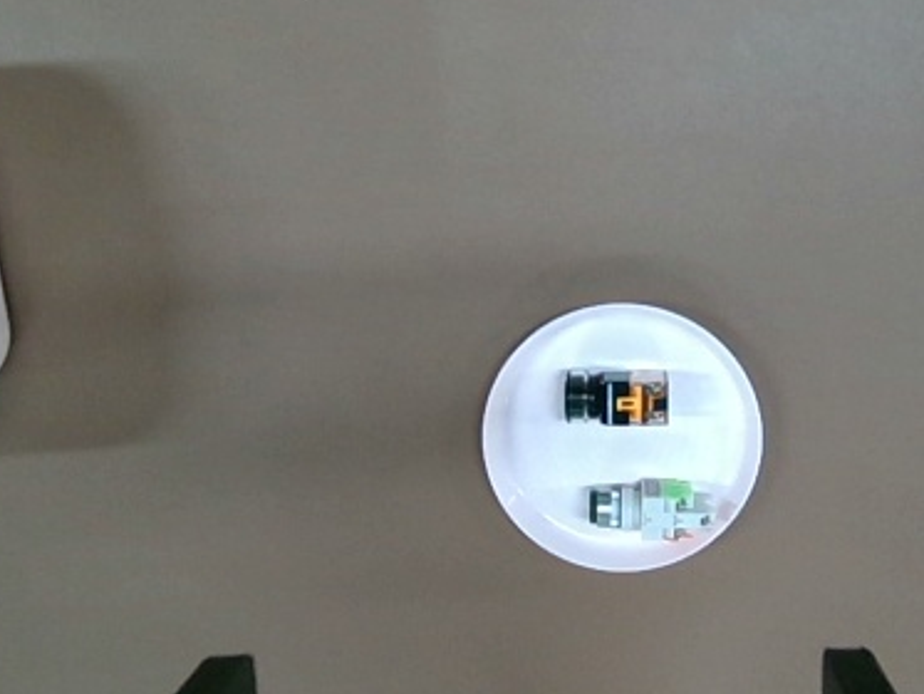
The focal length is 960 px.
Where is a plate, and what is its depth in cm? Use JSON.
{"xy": [523, 467], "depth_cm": 65.2}
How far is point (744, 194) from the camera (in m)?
0.617
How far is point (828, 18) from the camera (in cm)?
59.4
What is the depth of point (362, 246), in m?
0.630
